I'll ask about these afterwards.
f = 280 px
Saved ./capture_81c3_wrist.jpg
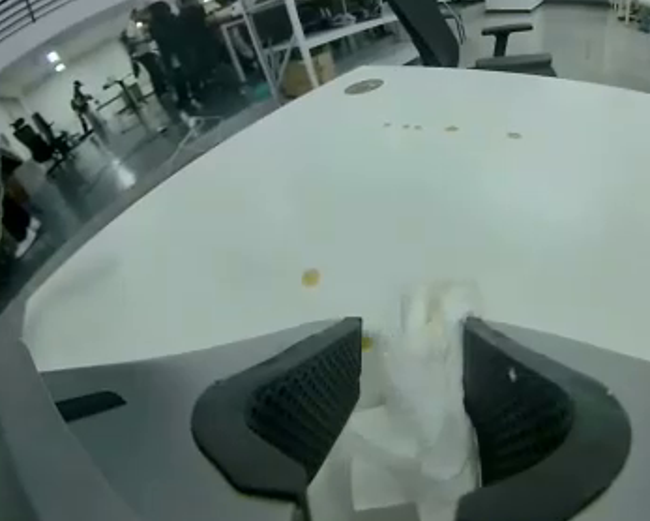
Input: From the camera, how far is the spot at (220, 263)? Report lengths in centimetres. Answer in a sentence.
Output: Seen from the camera, the spot at (220, 263) lies at a depth of 20.8cm.
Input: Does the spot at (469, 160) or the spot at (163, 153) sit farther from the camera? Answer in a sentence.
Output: Out of the spot at (469, 160) and the spot at (163, 153), the one further from the camera is the spot at (163, 153).
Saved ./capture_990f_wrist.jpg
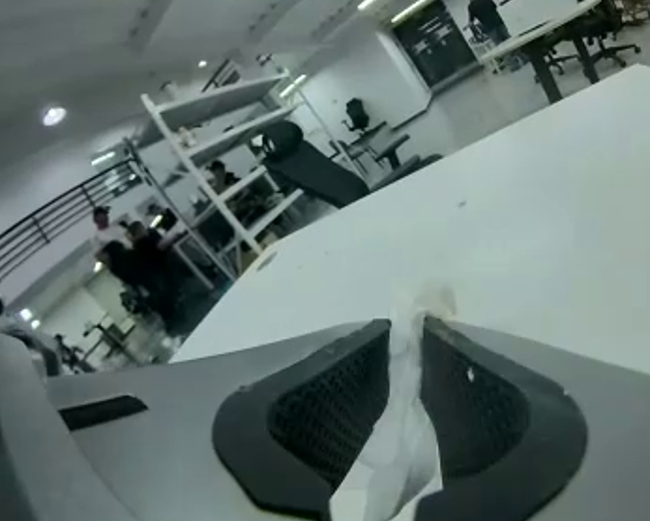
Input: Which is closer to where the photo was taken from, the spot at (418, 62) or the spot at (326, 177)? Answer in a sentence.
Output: Comparing the spot at (418, 62) and the spot at (326, 177), the smaller distance from the camera belongs to the spot at (326, 177).
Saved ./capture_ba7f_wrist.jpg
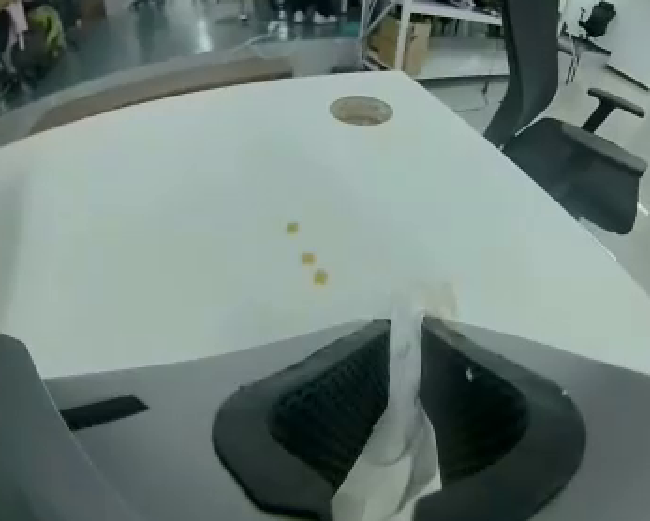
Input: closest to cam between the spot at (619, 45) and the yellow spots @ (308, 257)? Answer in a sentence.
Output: Checking the spot at (619, 45) against the yellow spots @ (308, 257), the one with less depth is the yellow spots @ (308, 257).
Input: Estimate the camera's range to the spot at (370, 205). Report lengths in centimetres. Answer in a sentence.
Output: The range from the camera to the spot at (370, 205) is 16.8cm.
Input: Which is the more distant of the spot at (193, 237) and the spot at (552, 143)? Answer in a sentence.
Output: Between the spot at (193, 237) and the spot at (552, 143), the more distant from the lens is the spot at (552, 143).
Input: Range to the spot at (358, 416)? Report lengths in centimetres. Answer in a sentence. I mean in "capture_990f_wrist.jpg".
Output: The spot at (358, 416) appears at a camera distance of 9.7cm.
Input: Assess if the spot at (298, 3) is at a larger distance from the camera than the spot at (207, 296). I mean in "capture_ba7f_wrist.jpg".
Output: Yes.
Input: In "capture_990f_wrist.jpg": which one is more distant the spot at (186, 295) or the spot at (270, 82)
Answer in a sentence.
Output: Depth comparison of the spot at (186, 295) and the spot at (270, 82): the farther is the spot at (186, 295).
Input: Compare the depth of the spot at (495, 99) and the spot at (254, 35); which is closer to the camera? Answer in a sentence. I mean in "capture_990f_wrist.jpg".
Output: Looking at the spot at (495, 99) and the spot at (254, 35), the camera sits closer to the spot at (495, 99).
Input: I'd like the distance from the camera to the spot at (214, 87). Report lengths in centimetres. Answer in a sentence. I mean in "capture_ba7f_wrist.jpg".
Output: Seen from the camera, the spot at (214, 87) lies at a depth of 152.8cm.
